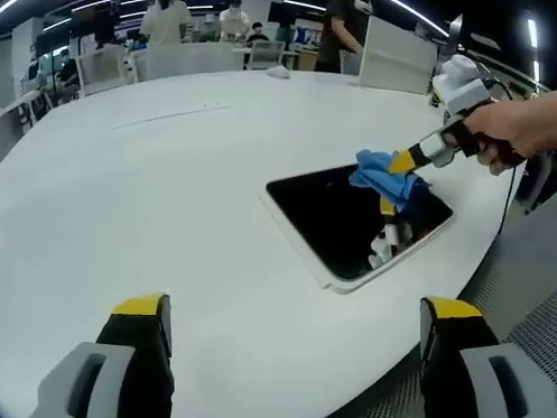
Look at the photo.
the large white table seen at (x=150, y=195) or point (x=350, y=336) in front = Point (x=350, y=336).
point (x=362, y=365) or point (x=164, y=285) in front = Point (x=362, y=365).
point (x=350, y=64) or point (x=149, y=241) in front = Point (x=149, y=241).
point (x=396, y=137) or point (x=370, y=343) in front = Point (x=370, y=343).
